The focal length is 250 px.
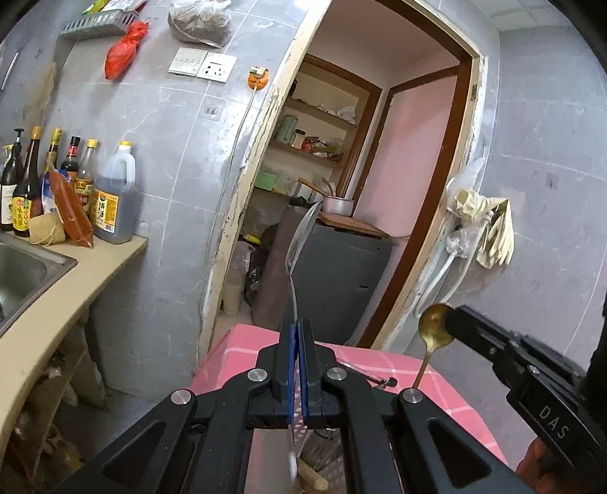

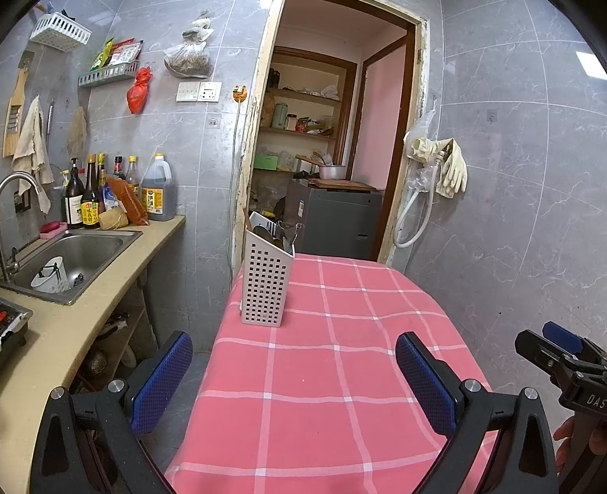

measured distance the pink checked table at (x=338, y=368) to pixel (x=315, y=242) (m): 1.165
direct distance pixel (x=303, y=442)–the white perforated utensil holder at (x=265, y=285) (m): 0.238
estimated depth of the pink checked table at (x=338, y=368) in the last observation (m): 0.327
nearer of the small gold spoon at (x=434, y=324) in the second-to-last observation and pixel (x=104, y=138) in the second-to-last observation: small gold spoon at (x=434, y=324) in the second-to-last observation
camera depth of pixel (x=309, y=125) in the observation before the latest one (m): 1.873
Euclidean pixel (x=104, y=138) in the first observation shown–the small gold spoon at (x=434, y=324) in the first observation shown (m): 0.795
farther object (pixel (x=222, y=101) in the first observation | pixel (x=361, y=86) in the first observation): pixel (x=361, y=86) in the first observation
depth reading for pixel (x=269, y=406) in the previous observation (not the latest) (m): 0.066
